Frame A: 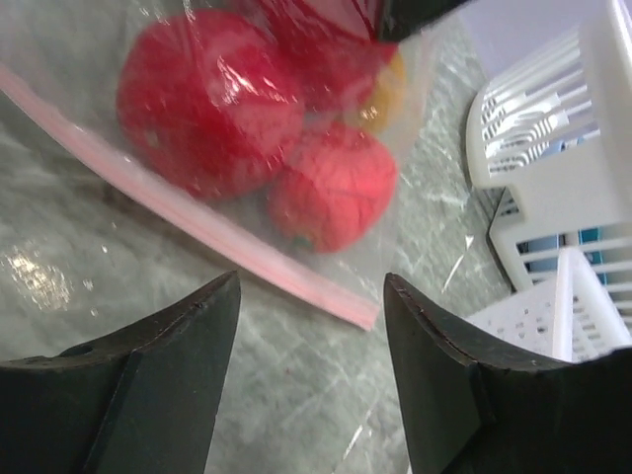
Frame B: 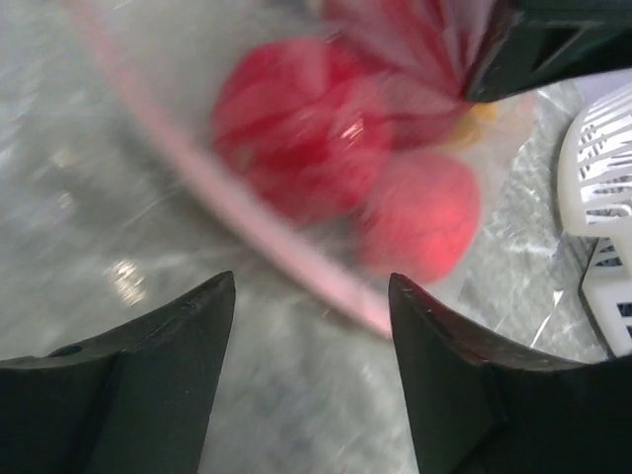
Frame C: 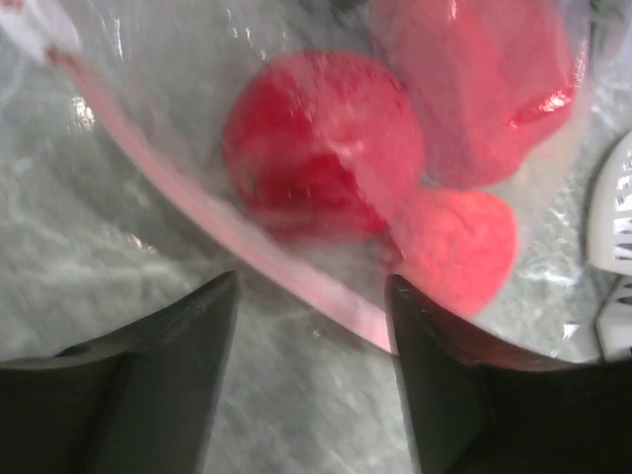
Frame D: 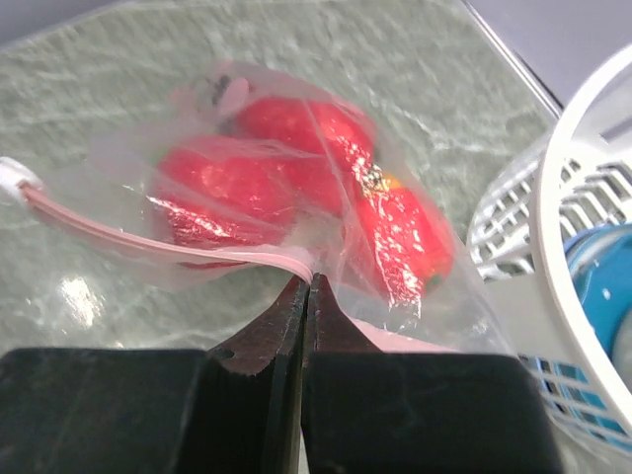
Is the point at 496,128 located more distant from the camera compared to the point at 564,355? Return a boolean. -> true
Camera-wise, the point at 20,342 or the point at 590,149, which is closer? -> point at 20,342
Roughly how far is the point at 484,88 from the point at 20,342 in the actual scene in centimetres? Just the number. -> 55.6
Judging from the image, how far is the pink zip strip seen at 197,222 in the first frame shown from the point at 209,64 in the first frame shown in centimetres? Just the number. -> 7.3
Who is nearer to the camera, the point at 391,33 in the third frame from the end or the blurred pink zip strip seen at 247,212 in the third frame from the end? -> point at 391,33 in the third frame from the end
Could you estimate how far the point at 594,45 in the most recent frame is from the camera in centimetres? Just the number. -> 44.1
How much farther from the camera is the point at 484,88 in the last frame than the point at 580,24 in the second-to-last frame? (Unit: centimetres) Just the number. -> 9.3
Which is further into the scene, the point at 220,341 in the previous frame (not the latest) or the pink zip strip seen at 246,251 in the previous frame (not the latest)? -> pink zip strip seen at 246,251 in the previous frame (not the latest)
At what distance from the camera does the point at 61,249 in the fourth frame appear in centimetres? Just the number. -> 34.7
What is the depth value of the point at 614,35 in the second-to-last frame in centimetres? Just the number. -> 43.8
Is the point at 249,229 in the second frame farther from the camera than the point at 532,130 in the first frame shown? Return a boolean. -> false
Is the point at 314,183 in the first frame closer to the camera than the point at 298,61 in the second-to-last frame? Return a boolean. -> false
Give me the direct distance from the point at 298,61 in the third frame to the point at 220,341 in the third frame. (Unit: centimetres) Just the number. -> 9.3
